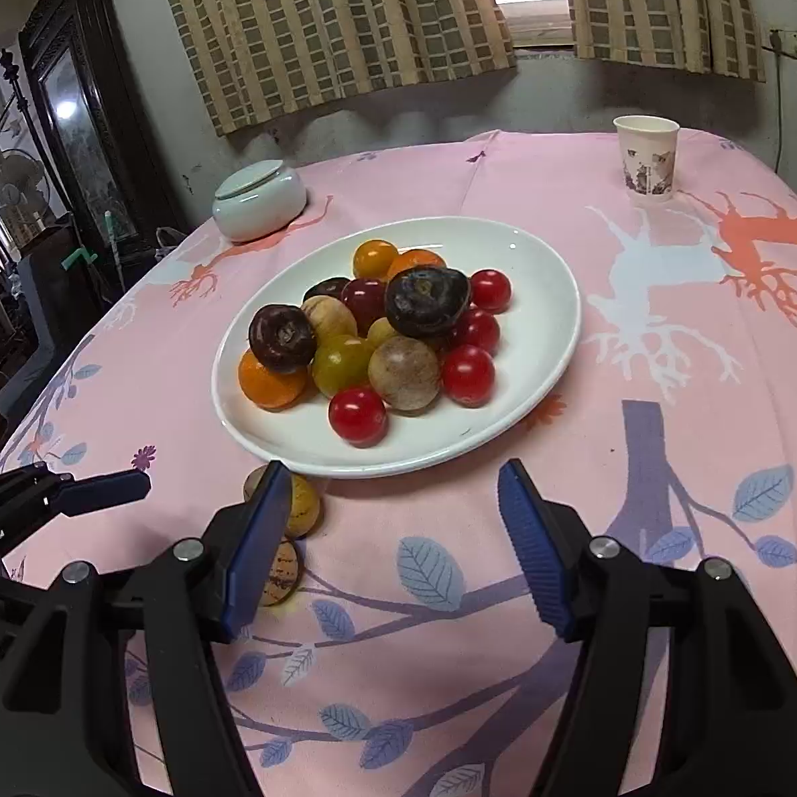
(1) Suppose I mirror this picture across its horizontal axis. Would the paper cup then appear on the left or right?
Solution: right
(2) If things can only be pushed rightward in the camera's view, which of the paper cup or the dark wrinkled fruit at [281, 332] should be pushed to widen the gap between them?
Solution: the paper cup
(3) Would the white plate at [542, 323] get closer to the centre if the camera's view shifted right?
Solution: yes
